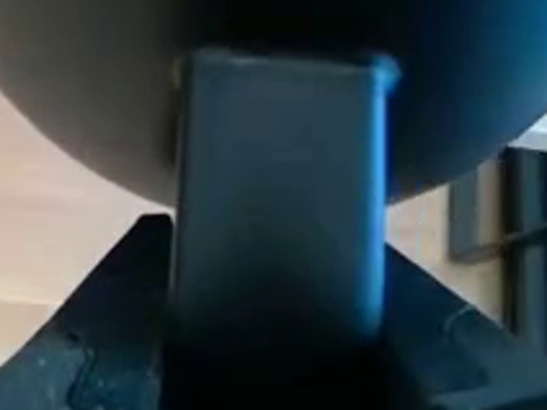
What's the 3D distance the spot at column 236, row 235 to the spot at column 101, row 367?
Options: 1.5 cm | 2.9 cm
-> 1.5 cm
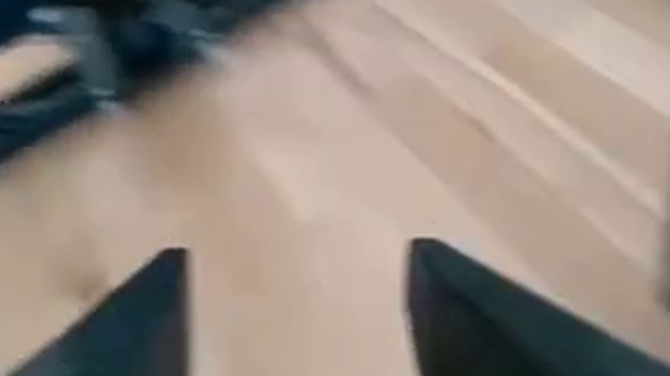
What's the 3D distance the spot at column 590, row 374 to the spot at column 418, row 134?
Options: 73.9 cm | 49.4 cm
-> 49.4 cm
